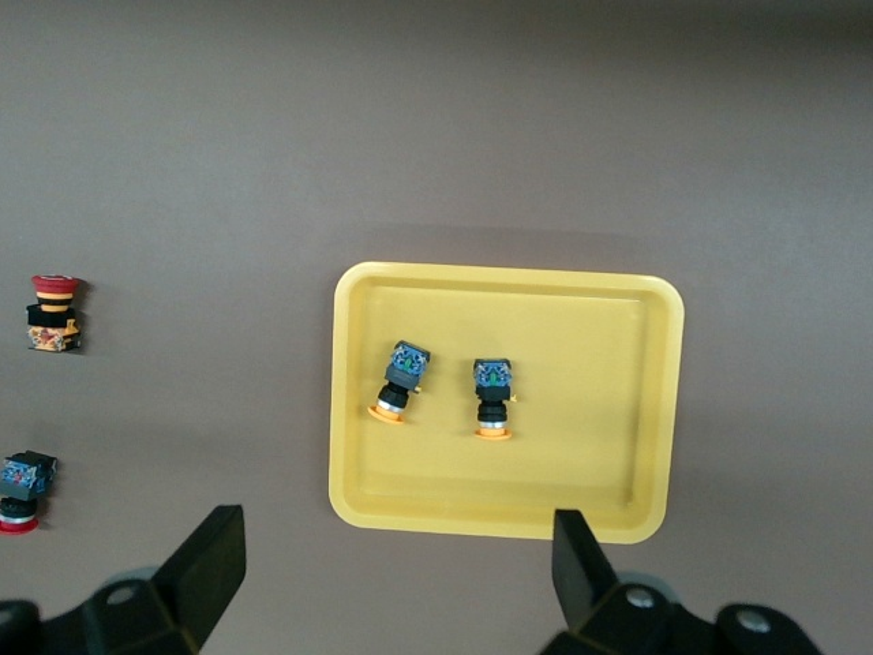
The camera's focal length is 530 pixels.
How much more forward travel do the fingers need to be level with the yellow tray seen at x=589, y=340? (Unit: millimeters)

368

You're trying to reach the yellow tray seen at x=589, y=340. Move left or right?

right

